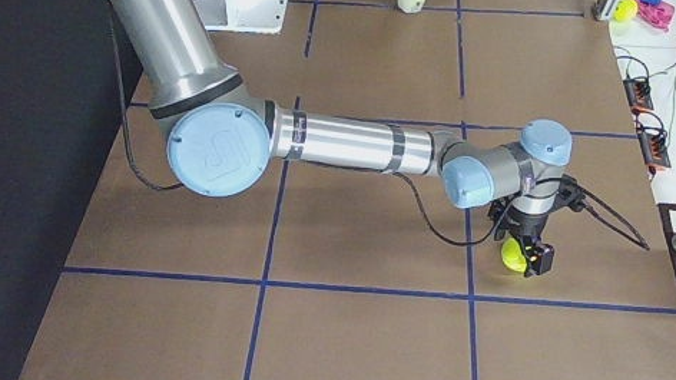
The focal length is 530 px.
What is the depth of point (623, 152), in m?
1.20
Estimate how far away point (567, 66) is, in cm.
134.8
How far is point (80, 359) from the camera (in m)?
0.94
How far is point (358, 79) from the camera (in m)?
1.32
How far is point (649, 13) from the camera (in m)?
1.58
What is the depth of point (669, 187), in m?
1.26
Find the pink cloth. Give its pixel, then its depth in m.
(660, 15), 1.581 m
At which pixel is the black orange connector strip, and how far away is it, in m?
(653, 144), 1.288 m
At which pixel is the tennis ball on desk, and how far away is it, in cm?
(626, 10), 155.0 cm
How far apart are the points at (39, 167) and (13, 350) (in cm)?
36.5
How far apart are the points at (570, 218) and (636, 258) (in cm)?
14.2
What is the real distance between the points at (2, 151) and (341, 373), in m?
0.73
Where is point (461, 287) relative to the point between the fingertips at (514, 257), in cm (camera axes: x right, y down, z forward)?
-10.1, 5.9, 0.5
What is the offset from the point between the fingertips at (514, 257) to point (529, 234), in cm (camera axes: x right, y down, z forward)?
-0.6, -6.4, -10.6
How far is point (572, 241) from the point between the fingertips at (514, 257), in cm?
14.8
